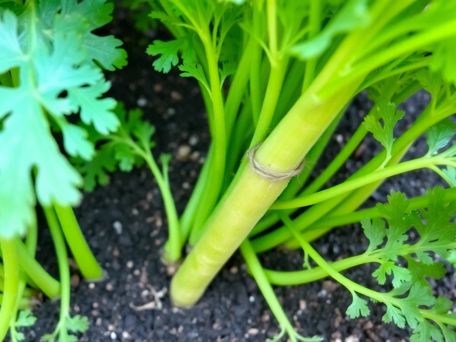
(1) Teleop here, how wide is the thick pale green stalk @ <254, 191> so I can set the jaws (cm)? A rough figure will do.
Solution: 2 cm
(2) Does the leaf stem @ <78, 244> stretch wider than 2.5 cm?
Solution: Nope
(3) what is distance of the thick pale green stalk @ <254, 191> to the camera
(Unit: cm) A rough figure will do.
Solution: That's 35 cm.
(4) For my depth test, please say which of the knot of twine @ <268, 171> and the leaf stem @ <78, 244> is the farther object.
Solution: That's the leaf stem.
(5) camera to the green stem @ <354, 184> distance pls
(Unit: cm) A rough figure will do.
Solution: Estimated at 34 cm.
